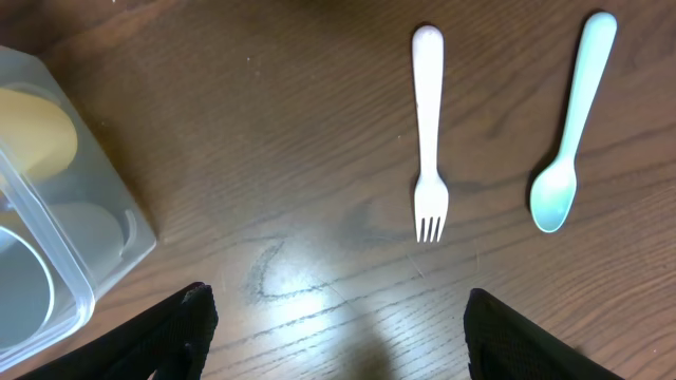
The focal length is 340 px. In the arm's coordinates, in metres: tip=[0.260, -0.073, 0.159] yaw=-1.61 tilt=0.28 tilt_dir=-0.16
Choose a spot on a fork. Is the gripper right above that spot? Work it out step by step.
Fork: at (430, 195)
Going straight down, the gripper lands at: (328, 201)
Gap right in the picture: about 0.076 m
Gap up in the picture: about 0.005 m
Picture right, in the arm's axes = (cos(yaw), sin(yaw)) = (cos(-1.61), sin(-1.61)) = (-0.039, -0.999)
Picture up, in the arm's axes = (-sin(yaw), cos(yaw)) = (0.999, -0.039)
Move = gap right * picture right + gap up * picture up = 0.076 * (-0.039, -0.999) + 0.005 * (0.999, -0.039) = (0.002, -0.076) m
Goal = tip + move = (0.260, -0.073) + (0.002, -0.076) = (0.262, -0.149) m
Distance to move = sqrt(0.002^2 + (-0.076)^2) = 0.076 m
Lined up (within 0.02 m)? 0.076 >= 0.02, so no
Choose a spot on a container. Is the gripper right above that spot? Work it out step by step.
Container: at (48, 151)
Going straight down, the gripper lands at: (328, 201)
Gap right in the picture: about -0.175 m
Gap up in the picture: about 0.040 m
Picture right, in the arm's axes = (cos(yaw), sin(yaw)) = (cos(-1.61), sin(-1.61)) = (-0.039, -0.999)
Picture up, in the arm's axes = (-sin(yaw), cos(yaw)) = (0.999, -0.039)
Move = gap right * picture right + gap up * picture up = -0.175 * (-0.039, -0.999) + 0.040 * (0.999, -0.039) = (0.047, 0.173) m
Goal = tip + move = (0.260, -0.073) + (0.047, 0.173) = (0.307, 0.100) m
Distance to move = sqrt(0.047^2 + 0.173^2) = 0.179 m
Lined up (within 0.02 m)? 0.179 >= 0.02, so no
